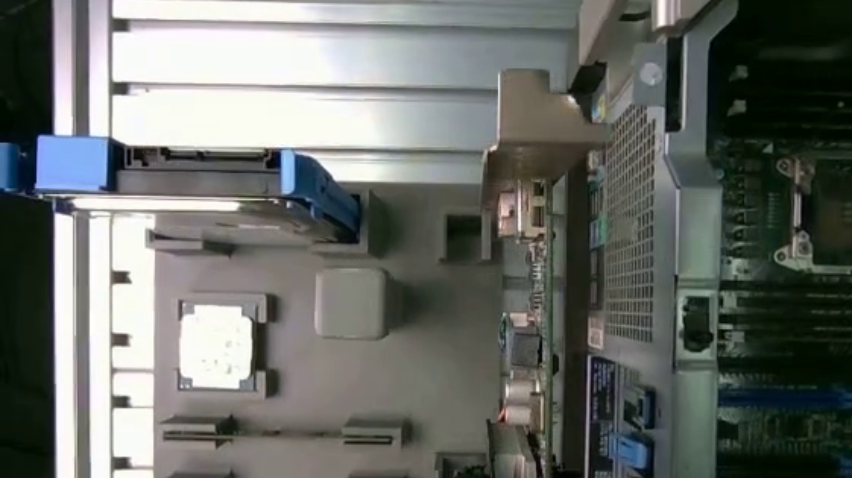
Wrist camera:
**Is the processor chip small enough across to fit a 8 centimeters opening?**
yes

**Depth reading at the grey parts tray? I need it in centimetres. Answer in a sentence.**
From the lens, the grey parts tray is about 37.6 centimeters away.

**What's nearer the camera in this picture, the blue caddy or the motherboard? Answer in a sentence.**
Looking at the blue caddy and the motherboard, what sits nearer the lens is the blue caddy.

